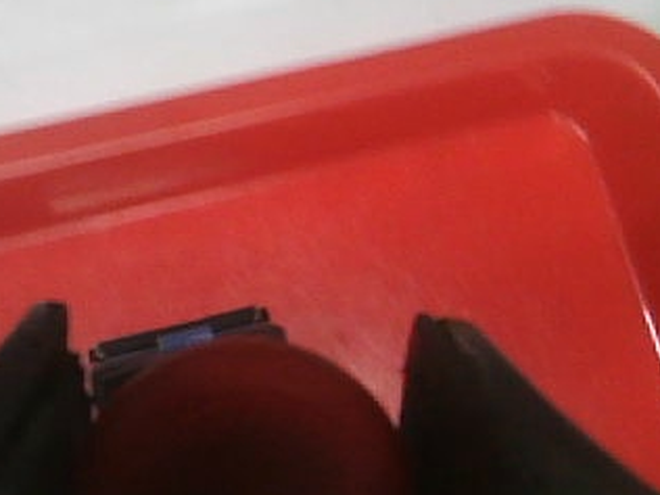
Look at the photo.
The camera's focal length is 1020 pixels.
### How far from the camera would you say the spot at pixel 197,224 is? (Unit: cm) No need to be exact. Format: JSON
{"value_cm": 29}

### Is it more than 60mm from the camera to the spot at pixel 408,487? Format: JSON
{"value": true}

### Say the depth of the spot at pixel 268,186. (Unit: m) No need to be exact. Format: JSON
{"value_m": 0.29}

